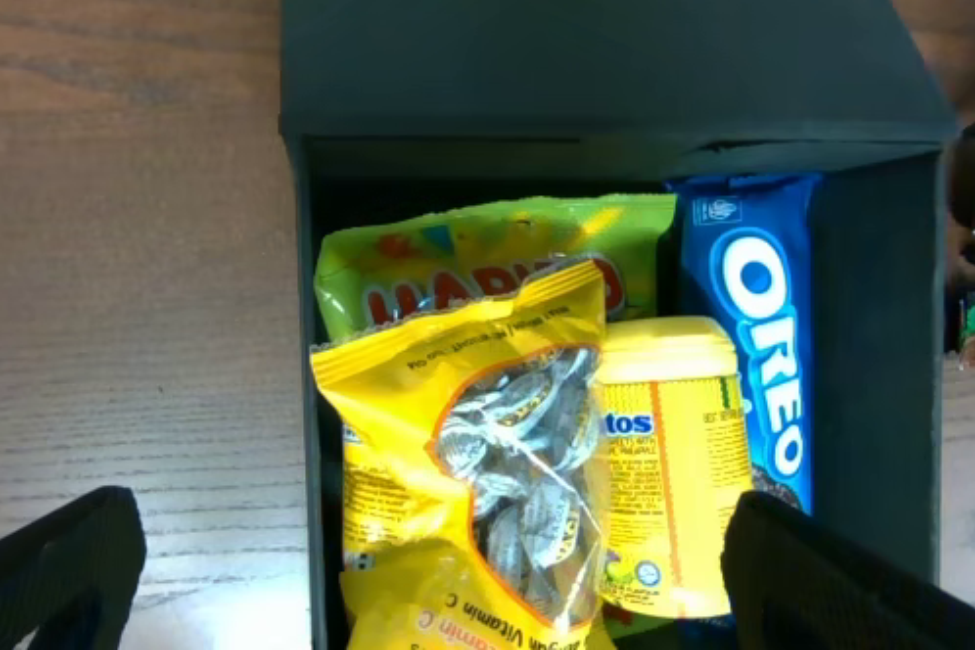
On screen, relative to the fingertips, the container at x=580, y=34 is higher.
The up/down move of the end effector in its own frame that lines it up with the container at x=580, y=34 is 6cm up.
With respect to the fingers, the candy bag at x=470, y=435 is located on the right.
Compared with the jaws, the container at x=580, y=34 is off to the right.
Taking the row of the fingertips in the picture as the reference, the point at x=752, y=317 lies above it.
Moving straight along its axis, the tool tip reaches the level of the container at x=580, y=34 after 12cm.
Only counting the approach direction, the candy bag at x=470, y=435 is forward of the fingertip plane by 5cm.
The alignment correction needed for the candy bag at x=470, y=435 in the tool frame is 1cm right and 2cm down.
